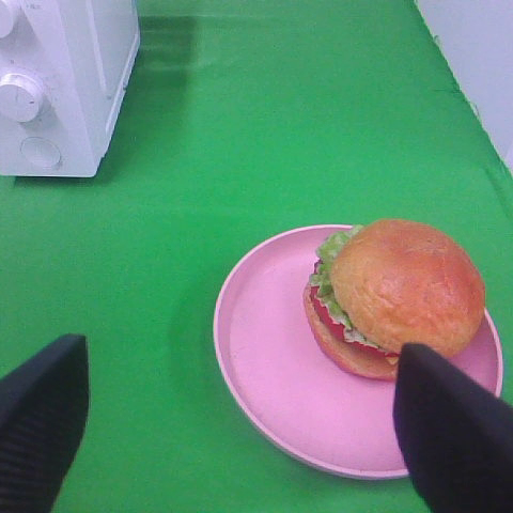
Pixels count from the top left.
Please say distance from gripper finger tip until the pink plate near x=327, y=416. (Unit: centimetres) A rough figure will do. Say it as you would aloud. twenty-six centimetres
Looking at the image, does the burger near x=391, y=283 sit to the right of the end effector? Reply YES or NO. YES
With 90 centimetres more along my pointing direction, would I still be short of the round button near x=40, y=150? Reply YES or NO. NO
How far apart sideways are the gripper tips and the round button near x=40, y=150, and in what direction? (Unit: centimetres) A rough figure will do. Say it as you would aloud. eighteen centimetres left
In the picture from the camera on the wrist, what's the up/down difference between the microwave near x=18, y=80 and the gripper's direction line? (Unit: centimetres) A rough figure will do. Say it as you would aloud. three centimetres up
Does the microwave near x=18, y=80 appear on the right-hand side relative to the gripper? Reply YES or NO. NO
